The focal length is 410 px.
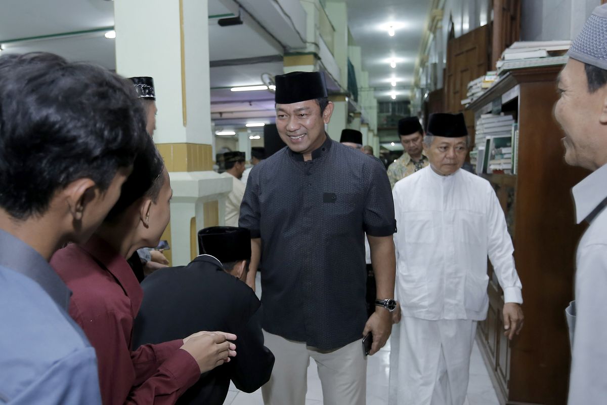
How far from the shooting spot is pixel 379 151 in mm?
30750

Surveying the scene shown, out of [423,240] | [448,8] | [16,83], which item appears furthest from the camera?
[448,8]

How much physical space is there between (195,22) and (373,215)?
1.70 m

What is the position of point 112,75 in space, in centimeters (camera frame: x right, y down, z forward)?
(-26, -17, 55)

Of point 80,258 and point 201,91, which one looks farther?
point 201,91

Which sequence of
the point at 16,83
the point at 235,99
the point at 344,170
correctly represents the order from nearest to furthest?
the point at 16,83, the point at 344,170, the point at 235,99

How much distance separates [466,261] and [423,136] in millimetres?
2363

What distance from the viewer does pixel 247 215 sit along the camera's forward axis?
1785 millimetres

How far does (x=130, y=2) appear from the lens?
2.38m

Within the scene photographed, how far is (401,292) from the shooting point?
2189mm

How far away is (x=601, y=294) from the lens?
0.73 metres

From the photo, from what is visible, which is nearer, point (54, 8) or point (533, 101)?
point (533, 101)

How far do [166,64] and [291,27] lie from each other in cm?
331

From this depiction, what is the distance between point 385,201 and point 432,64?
9558 millimetres

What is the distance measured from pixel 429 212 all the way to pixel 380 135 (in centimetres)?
2778

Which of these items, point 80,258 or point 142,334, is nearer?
point 80,258

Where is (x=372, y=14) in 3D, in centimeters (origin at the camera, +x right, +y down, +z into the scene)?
(178, -484, 1062)

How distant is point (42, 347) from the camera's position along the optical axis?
0.43m

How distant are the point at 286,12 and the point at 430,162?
352cm

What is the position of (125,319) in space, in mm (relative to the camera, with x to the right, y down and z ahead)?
(-319, 209, 738)

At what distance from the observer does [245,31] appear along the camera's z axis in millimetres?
5383

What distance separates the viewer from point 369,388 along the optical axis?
2811 millimetres

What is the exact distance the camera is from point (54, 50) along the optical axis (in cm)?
621
